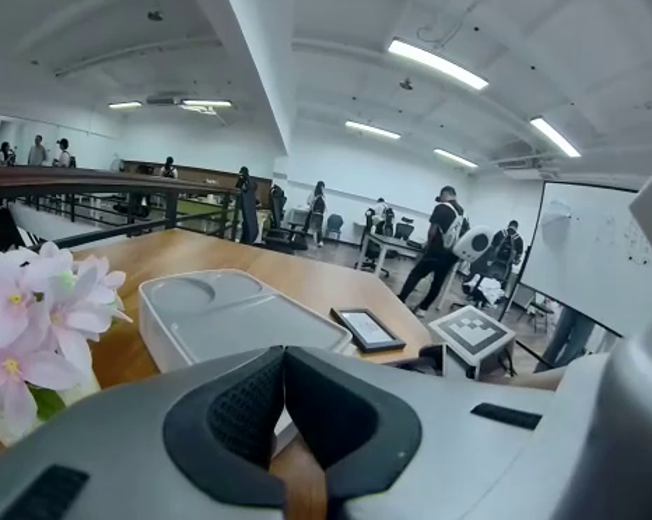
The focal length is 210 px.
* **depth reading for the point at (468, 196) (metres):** 5.73
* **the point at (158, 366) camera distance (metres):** 0.21
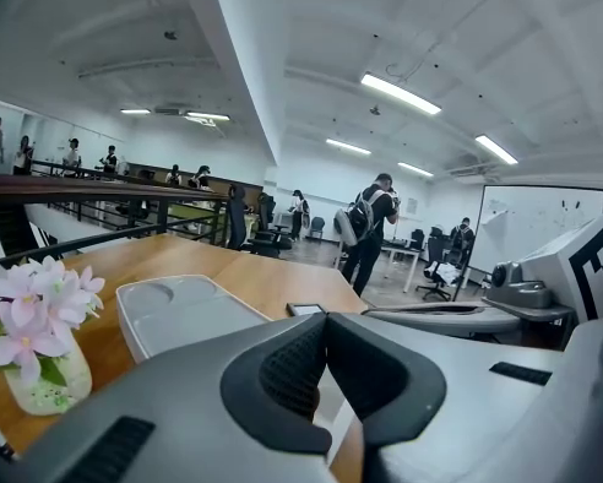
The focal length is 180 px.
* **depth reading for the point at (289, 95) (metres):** 3.31
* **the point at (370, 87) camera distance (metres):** 2.56
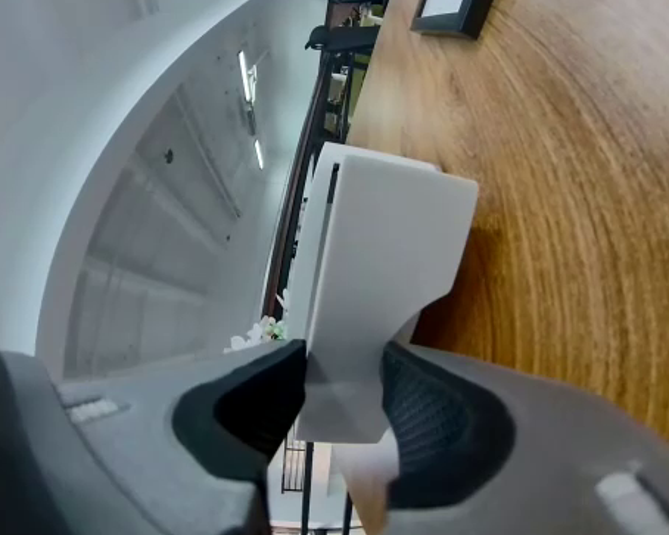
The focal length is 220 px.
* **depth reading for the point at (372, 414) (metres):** 0.13
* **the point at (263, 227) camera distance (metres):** 4.89
